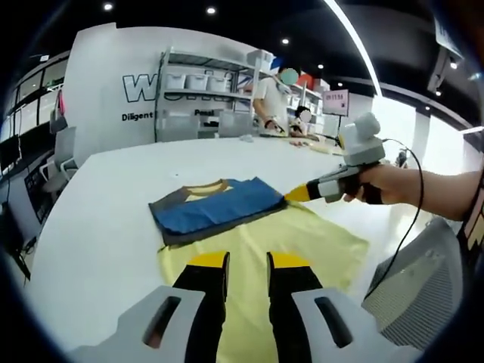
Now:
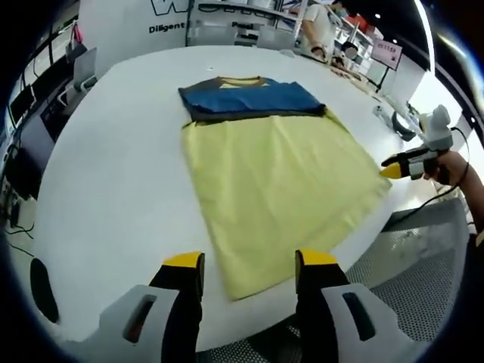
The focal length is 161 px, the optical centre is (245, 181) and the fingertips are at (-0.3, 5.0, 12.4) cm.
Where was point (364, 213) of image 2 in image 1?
[346, 286]
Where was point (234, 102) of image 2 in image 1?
[200, 218]
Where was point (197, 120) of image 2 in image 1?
[170, 244]
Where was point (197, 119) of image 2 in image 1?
[169, 242]
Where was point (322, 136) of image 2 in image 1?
[288, 230]
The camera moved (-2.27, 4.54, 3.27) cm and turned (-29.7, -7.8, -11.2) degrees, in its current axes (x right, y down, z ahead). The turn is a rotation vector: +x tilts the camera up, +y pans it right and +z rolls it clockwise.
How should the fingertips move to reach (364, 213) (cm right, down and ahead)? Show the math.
Same point in image 1: (346, 286)
Lens distortion: too large to triangulate
Estimated depth: about 19.3 cm
Right of the camera: about 18.2 cm
Down from the camera: about 5.0 cm
Offset = (right, down, depth) - fingertips = (18.2, 5.0, 19.3) - (-0.3, 5.0, 12.4) = (18.5, 0.0, 6.9) cm
Is that point where the fingertips would close? no
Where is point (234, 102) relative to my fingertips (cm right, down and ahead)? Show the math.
Same point in image 1: (200, 218)
Lens distortion: too large to triangulate
Estimated depth: about 27.9 cm
Right of the camera: about -2.3 cm
Down from the camera: about -14.9 cm
Offset = (right, down, depth) - fingertips = (-2.3, -14.9, 27.9) - (-0.3, 5.0, 12.4) = (-2.0, -19.9, 15.5) cm
Is that point where the fingertips would close? no
